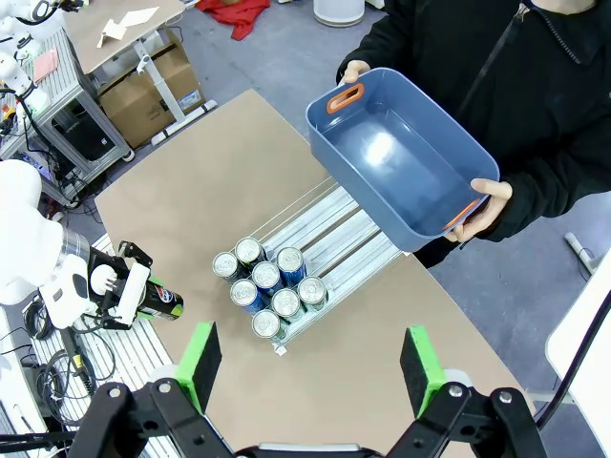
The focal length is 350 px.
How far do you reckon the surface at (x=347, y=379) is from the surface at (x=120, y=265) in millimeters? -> 509 mm
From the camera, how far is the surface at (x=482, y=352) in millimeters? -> 678 mm
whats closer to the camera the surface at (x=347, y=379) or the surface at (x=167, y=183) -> the surface at (x=347, y=379)
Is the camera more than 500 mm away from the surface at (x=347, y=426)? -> yes
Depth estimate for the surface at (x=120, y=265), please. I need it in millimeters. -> 421 mm
